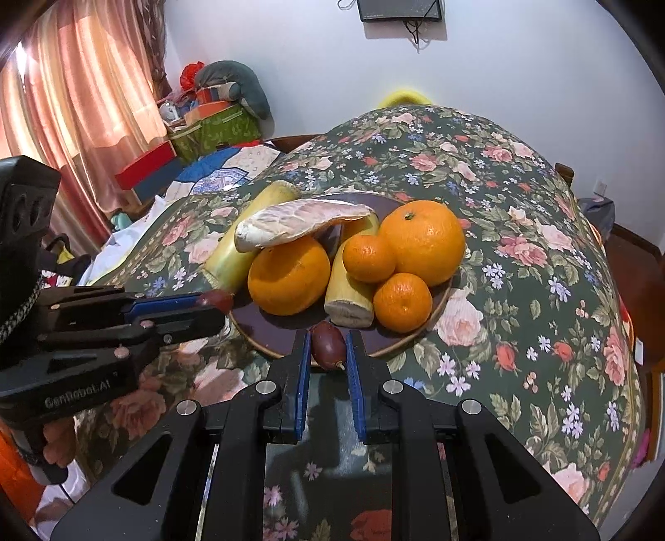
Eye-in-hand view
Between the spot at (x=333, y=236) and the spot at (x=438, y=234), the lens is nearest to the spot at (x=438, y=234).
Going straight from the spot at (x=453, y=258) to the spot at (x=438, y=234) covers 0.020 meters.
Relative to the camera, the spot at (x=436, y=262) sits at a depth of 0.153 meters.
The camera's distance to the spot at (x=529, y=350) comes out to 0.139 meters.
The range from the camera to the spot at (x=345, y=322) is 0.177 meters.
